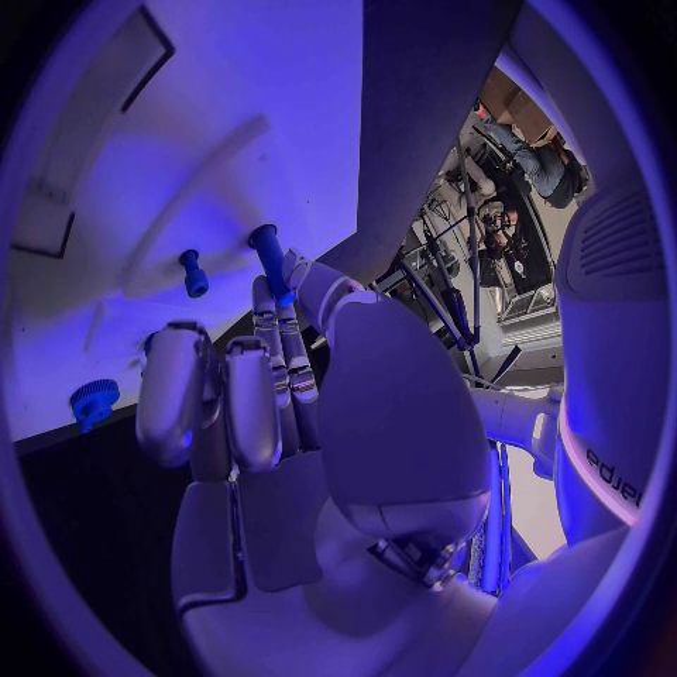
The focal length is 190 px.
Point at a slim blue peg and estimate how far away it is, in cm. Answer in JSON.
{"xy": [270, 260], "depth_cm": 11.3}
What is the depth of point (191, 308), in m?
0.13
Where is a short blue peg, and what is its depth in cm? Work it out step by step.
Location: (192, 272)
Edges: (189, 250), (199, 297)
Size in the image = √((199 − 189)² + (297 − 250)²) = 48 px
Actual size ≈ 2.4 cm
Distance from the camera = focal length × actual size ÷ size in the image = 190 × 2.4 ÷ 48 = 9.5 cm
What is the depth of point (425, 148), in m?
0.13
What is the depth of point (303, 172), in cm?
10.0
